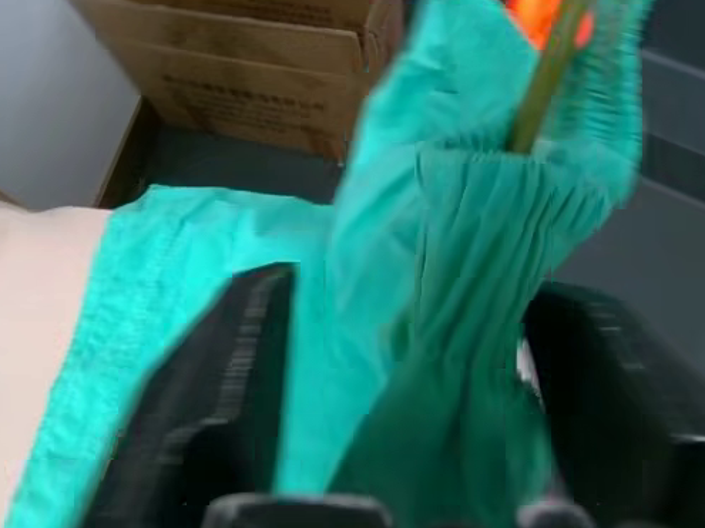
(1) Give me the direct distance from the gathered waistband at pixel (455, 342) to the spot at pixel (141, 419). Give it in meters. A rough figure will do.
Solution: 0.04 meters
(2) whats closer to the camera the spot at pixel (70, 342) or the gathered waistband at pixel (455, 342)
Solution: the gathered waistband at pixel (455, 342)
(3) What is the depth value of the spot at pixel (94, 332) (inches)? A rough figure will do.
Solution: 12 inches
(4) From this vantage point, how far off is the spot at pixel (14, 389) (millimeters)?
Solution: 296 millimeters
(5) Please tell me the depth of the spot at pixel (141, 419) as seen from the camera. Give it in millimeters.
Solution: 64 millimeters
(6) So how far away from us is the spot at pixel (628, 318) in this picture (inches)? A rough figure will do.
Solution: 3 inches
